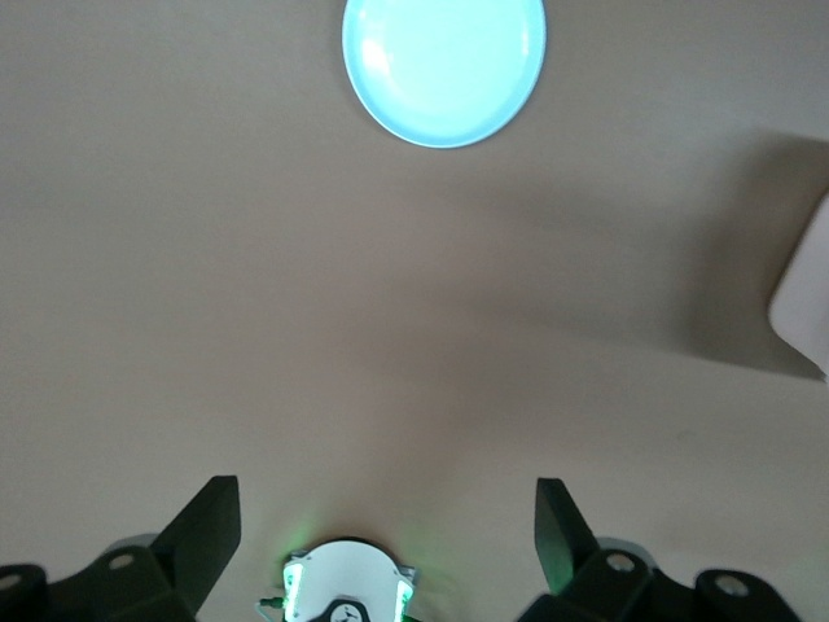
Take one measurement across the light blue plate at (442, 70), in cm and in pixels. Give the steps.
Physical size ≈ 17.8 cm
Edge pixels: (349, 73), (538, 73)
Apparent size = 538 - 349 = 189 px
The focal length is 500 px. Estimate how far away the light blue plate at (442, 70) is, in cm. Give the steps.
Distance = focal length × physical size / apparent size = 500 × 17.8 / 189 = 47.1 cm
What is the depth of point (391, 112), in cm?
49.2
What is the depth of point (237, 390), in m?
0.623
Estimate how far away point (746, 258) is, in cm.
55.7
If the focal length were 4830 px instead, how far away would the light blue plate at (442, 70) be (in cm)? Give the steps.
Distance = focal length × physical size / apparent size = 4830 × 17.8 / 189 = 454.9 cm
